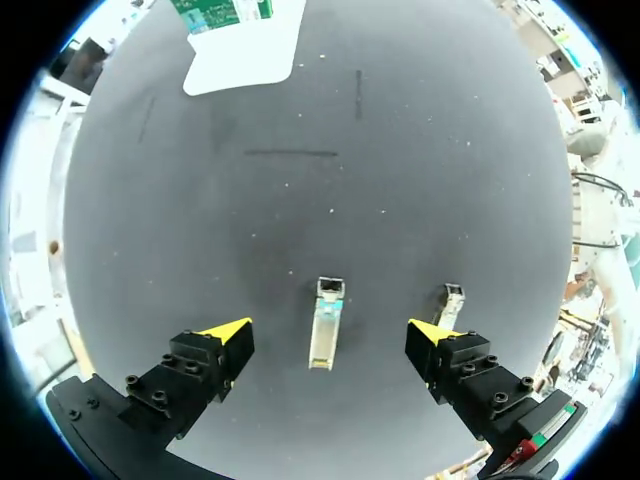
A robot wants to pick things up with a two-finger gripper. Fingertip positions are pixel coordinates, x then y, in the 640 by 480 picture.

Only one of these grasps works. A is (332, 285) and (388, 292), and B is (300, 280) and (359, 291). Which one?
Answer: B

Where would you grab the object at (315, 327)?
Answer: [[293, 325], [354, 330]]

